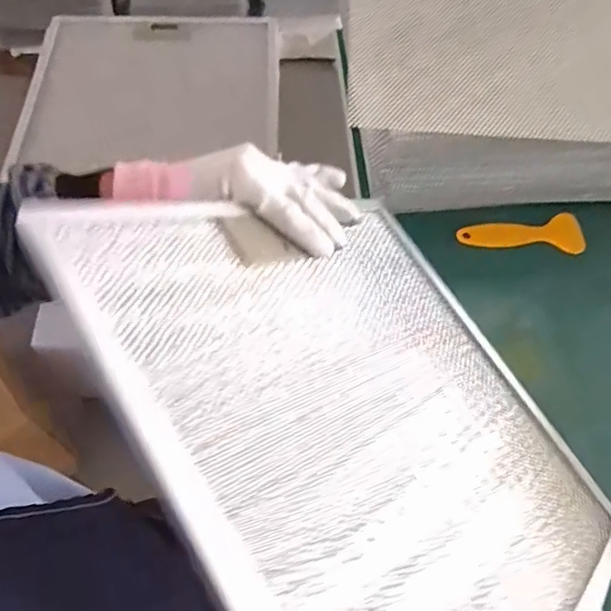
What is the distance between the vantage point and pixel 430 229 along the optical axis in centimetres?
60.8

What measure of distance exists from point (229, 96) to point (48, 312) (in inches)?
18.94

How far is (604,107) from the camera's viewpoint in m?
0.580

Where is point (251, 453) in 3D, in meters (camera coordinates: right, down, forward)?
(-0.049, 0.135, 0.504)

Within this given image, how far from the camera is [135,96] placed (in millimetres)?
926

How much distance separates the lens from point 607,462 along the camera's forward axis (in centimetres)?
70.8

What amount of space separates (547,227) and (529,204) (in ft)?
0.112

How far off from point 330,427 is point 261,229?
22.1cm

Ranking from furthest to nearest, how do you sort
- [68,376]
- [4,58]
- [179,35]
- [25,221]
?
[4,58] > [68,376] > [179,35] > [25,221]

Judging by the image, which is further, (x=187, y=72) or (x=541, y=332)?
(x=187, y=72)

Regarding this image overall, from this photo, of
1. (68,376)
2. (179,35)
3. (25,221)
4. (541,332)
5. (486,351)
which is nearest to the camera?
(25,221)

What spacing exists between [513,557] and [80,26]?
858 mm

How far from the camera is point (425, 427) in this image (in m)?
0.500

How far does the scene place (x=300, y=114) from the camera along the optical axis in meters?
1.844

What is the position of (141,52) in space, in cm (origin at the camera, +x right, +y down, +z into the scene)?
(-24.8, -38.2, 84.4)

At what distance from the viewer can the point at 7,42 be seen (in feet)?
5.107

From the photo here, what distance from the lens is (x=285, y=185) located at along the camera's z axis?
1.296ft

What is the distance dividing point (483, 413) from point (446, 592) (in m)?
0.150

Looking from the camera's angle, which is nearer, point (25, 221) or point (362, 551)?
point (25, 221)

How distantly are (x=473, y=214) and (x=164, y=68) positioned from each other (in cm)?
56.0

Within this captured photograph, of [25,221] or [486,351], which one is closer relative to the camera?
[25,221]

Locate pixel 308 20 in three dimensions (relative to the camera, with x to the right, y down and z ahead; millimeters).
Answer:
(10, -936, 1843)

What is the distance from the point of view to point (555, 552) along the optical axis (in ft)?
1.385
